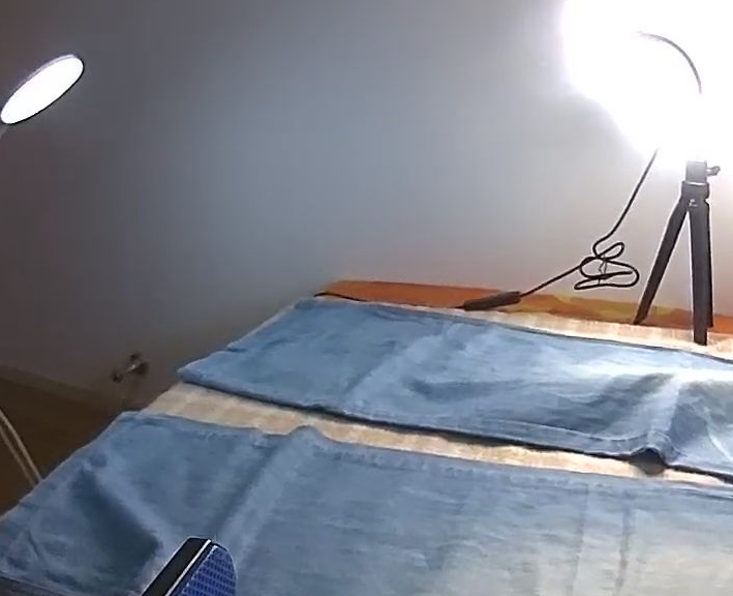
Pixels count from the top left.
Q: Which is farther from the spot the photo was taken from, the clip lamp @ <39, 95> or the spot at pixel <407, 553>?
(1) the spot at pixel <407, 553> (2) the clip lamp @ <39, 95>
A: (2)
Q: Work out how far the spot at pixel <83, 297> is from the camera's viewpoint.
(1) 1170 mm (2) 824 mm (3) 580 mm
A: (1)
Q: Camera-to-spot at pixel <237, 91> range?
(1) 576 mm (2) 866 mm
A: (2)
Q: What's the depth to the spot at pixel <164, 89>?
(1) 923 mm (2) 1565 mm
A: (1)
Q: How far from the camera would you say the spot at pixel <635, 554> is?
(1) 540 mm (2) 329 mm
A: (2)
